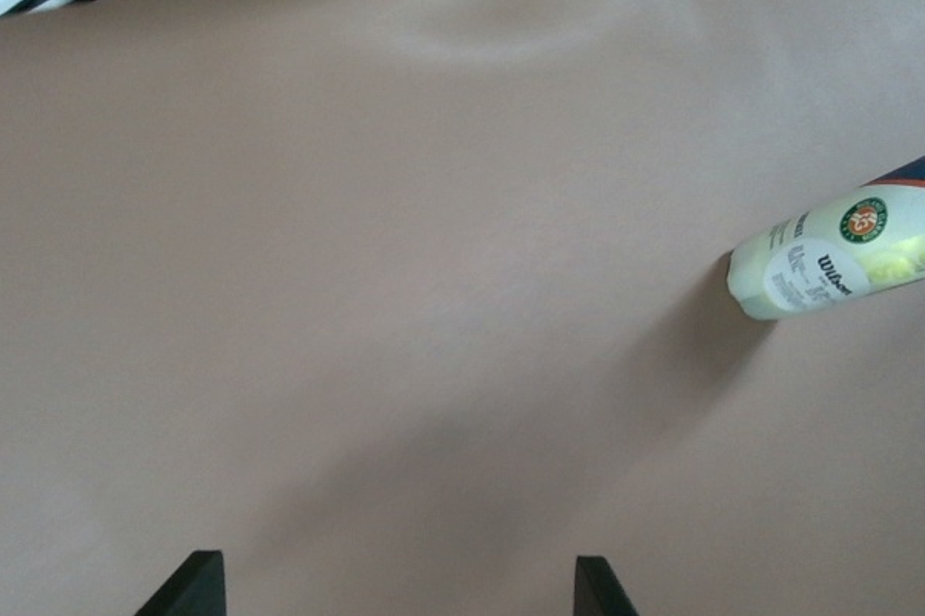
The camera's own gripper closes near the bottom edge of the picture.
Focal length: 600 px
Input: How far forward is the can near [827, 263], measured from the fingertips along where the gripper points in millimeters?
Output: 253
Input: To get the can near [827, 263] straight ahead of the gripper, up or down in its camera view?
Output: up
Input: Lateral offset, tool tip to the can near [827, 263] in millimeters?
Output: 277 right
